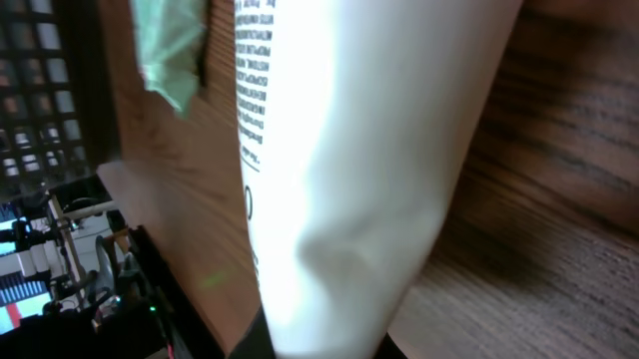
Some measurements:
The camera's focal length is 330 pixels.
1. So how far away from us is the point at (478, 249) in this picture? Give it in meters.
Maybe 0.115 meters.
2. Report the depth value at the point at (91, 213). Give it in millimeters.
Looks like 2431 millimeters.
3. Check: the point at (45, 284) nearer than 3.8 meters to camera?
Yes
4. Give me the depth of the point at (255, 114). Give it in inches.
Around 3.0 inches.
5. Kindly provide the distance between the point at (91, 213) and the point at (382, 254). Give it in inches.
Estimated: 115.3 inches.
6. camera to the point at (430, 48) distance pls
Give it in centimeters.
6.3 centimeters or so.
